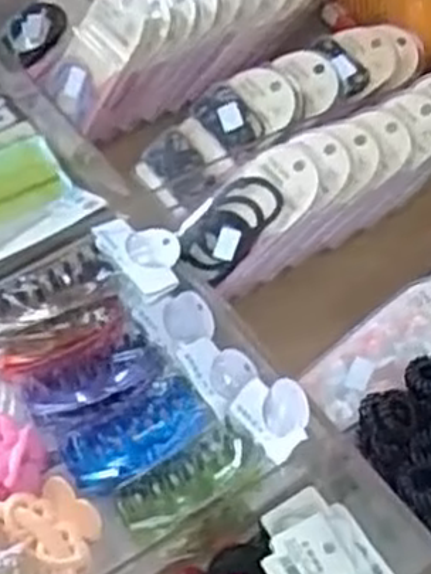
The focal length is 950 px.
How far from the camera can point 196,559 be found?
0.59m

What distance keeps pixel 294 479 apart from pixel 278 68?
349 mm

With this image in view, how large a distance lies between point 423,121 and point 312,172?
4.26 inches

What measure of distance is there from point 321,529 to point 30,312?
247 mm

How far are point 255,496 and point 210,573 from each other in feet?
0.20

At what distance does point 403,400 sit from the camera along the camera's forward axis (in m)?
0.58

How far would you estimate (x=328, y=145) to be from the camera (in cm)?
72.9

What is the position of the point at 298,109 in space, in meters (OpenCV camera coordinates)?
(0.067, -0.139, 0.772)

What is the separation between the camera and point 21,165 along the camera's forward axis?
79.3cm

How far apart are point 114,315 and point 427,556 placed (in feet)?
0.89

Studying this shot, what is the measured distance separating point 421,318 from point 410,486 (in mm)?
144

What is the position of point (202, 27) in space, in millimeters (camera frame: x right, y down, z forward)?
(-10, -206, 792)

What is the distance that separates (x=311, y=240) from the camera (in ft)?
2.43

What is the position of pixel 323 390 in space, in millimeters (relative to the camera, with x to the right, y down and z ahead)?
(75, 72, 652)

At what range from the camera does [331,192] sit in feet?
2.36

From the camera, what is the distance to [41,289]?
660mm

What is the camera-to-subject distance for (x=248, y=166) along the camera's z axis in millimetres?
730

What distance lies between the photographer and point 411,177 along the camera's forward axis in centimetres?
75.1
